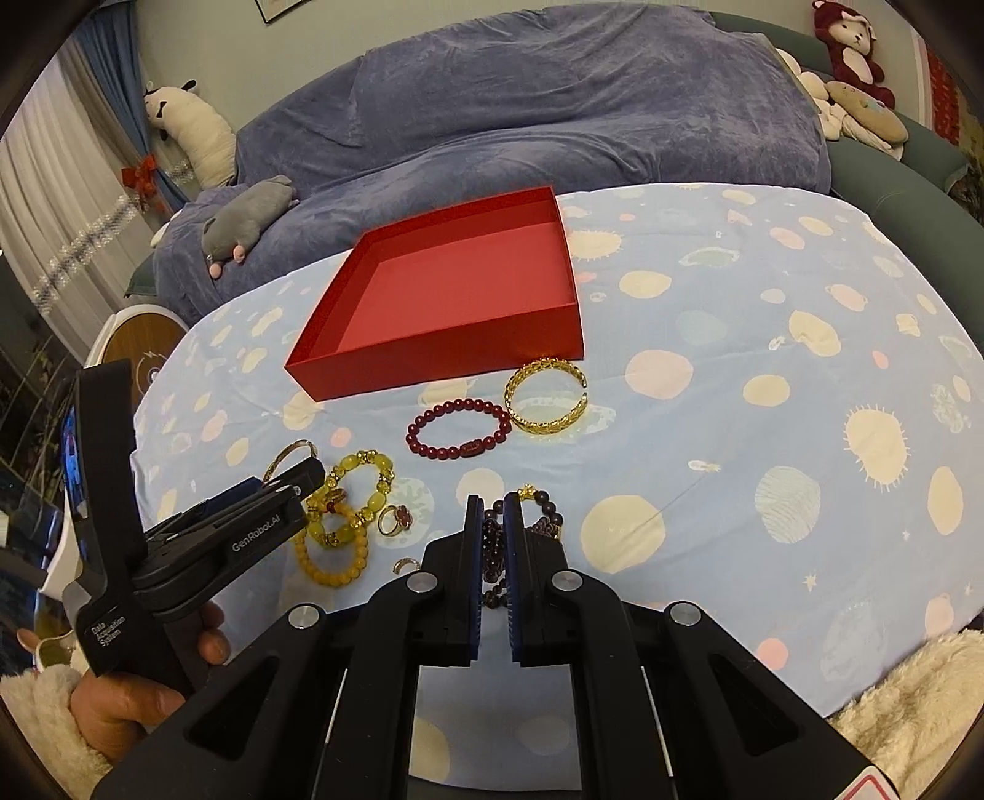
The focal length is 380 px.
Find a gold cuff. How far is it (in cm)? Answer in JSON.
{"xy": [529, 425], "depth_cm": 23.9}
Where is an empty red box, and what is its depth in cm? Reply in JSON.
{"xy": [444, 364], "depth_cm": 27.8}
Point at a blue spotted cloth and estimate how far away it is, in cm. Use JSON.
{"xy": [737, 381], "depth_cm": 22.0}
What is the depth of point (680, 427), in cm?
21.4
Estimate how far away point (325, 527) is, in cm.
24.0
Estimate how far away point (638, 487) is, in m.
0.200
